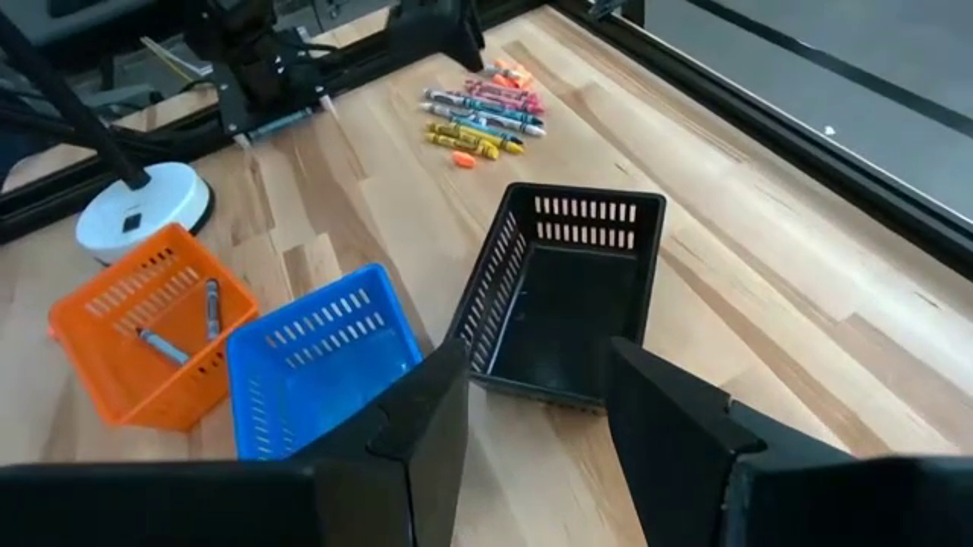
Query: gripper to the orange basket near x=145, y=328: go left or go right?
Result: left
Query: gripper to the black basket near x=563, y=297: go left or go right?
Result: right
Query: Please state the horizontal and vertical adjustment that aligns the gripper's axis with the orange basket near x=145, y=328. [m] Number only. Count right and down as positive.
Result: [-0.31, 0.14]
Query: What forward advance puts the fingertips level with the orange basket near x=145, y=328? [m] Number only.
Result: 0.28
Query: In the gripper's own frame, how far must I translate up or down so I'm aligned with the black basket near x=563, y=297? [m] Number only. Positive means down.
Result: 0.09
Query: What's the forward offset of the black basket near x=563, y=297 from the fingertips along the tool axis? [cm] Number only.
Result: 24
